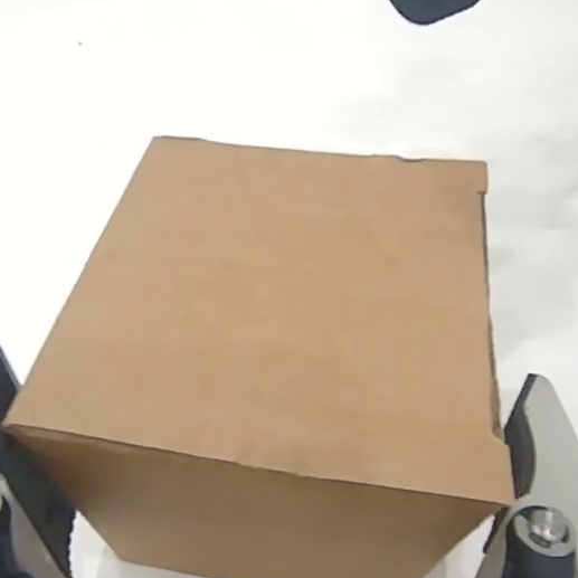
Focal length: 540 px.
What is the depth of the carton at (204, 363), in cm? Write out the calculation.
Actual size ≈ 7.6 cm
Endpoints: (40, 350), (495, 386)
Apparent size = √((495 - 40)² + (386 - 350)²) = 456 px
Distance = focal length · actual size / apparent size = 540 · 7.6 / 456 = 9.0 cm
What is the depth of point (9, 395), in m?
0.098
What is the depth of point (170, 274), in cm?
9.9
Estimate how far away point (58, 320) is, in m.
0.094
